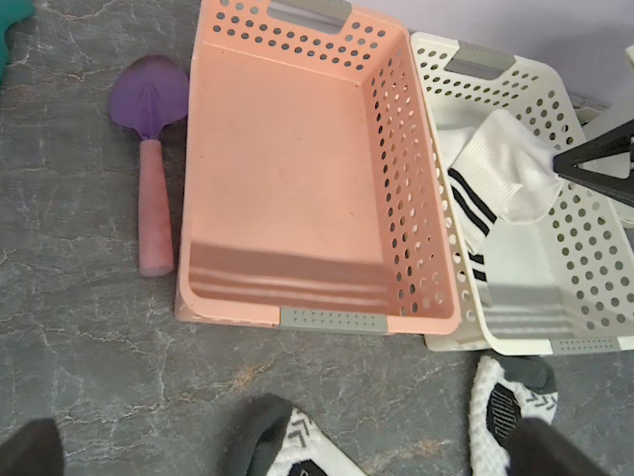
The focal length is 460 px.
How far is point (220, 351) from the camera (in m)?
0.36
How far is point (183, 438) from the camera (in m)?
0.32
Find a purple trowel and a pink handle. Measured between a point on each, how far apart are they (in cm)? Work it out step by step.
Purple trowel: pixel (149, 96), depth ≈ 40.0 cm
Pink handle: pixel (154, 198), depth ≈ 36.2 cm
Gap across the image ≈ 8.3 cm
Depth gap = 40.0 − 36.2 = 3.8 cm
Total distance = √(gap across the image² + depth gap²) = √(8.3² + 3.8²) = 9.1 cm
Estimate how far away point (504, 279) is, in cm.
48.2
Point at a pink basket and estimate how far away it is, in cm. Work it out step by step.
Position in the image: (318, 238)
Edges: (187, 142), (433, 158)
Apparent size = √((433 − 187)² + (158 − 142)²) = 247 px
Real size ≈ 22.0 cm
Distance = focal length × real size / apparent size = 460 × 22.0 / 247 = 41.0 cm
